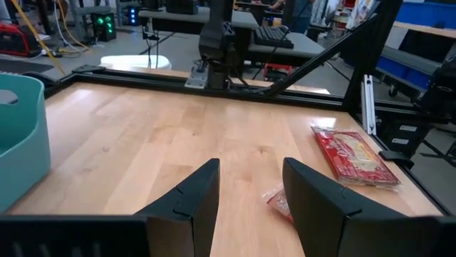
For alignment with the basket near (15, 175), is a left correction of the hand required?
Yes
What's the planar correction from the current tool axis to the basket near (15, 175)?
Left: 24.9 cm, down: 7.8 cm
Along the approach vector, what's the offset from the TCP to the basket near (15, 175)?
12.4 cm
